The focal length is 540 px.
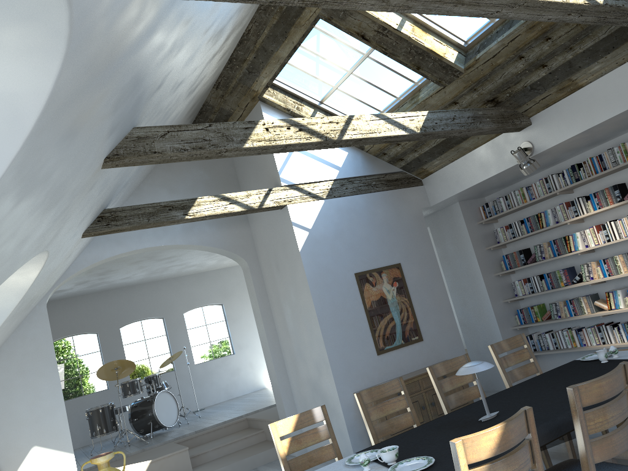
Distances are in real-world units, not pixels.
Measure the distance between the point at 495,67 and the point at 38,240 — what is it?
448cm

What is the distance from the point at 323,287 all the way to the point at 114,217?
8.25 feet

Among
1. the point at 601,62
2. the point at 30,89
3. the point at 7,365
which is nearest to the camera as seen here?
the point at 30,89

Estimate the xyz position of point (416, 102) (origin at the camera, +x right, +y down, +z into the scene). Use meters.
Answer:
(1.20, -1.55, 6.34)

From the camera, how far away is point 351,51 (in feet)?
20.3

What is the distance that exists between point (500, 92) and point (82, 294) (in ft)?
29.7

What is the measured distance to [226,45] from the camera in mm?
5371

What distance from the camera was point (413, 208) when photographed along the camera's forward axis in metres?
7.55

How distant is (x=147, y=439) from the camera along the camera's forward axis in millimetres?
9022

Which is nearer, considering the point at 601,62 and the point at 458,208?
the point at 601,62

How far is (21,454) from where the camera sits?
5863 mm

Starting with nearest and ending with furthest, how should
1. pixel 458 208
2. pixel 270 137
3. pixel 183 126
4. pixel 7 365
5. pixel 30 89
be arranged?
1. pixel 30 89
2. pixel 183 126
3. pixel 270 137
4. pixel 7 365
5. pixel 458 208

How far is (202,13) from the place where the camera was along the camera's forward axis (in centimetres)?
339

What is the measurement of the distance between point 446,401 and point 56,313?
358 inches

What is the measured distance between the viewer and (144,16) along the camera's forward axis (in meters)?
2.41

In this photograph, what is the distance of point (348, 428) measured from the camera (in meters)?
6.25

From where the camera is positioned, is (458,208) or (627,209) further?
(458,208)

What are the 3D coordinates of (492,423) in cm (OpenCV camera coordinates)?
(108, 114, 330)

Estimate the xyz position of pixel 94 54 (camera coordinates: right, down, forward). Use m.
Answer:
(-0.88, -0.72, 2.17)

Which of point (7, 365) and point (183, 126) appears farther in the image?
point (7, 365)

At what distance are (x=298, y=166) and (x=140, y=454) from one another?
4.72 m

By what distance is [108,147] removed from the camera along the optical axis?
3690 mm

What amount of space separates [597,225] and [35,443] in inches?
274
